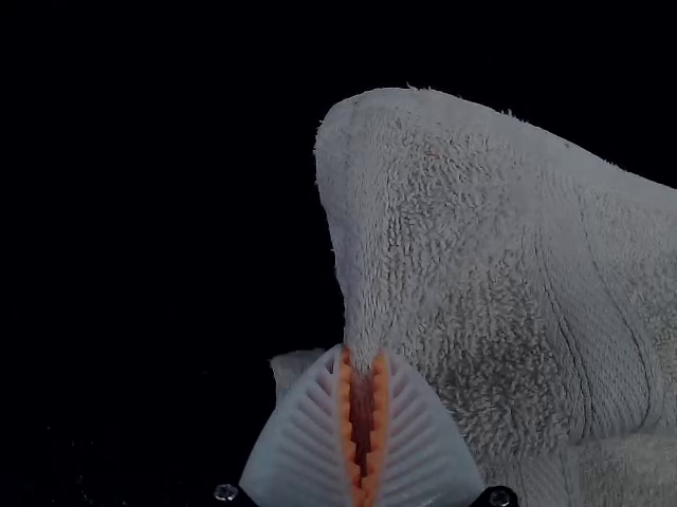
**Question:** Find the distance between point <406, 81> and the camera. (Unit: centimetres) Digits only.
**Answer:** 21.9

